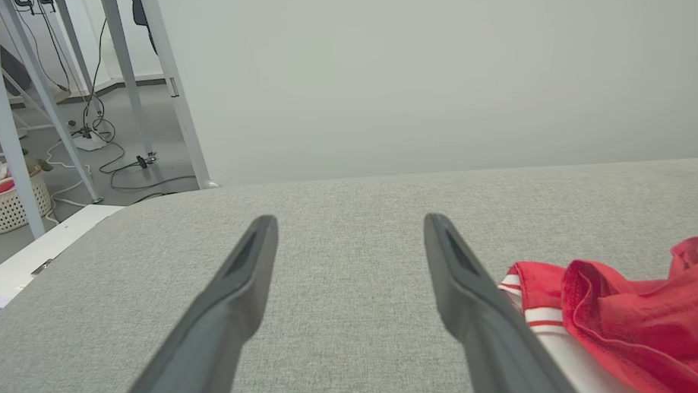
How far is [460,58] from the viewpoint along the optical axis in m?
0.601

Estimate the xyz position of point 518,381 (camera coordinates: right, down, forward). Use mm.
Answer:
(30, 33, 65)

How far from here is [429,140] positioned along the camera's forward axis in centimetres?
67.6

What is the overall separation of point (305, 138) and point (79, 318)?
0.475 m

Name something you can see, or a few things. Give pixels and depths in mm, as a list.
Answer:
- garment (677, 328): 182 mm
- laundry basket (4, 203): 1118 mm

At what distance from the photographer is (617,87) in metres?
0.606

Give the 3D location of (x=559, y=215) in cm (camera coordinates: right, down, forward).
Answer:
(19.6, 1.8, 34.8)

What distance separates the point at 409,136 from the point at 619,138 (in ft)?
1.186

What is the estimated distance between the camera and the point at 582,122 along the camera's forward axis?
639 millimetres

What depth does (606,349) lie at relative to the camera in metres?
0.188

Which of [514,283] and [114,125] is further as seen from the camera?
[114,125]

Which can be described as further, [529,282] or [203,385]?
[529,282]

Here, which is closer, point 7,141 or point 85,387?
point 85,387

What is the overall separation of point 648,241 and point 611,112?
415mm

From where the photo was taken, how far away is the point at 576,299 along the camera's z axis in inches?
8.32

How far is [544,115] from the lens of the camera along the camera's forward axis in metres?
0.638

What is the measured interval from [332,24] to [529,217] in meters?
0.424

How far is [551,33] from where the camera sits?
573mm
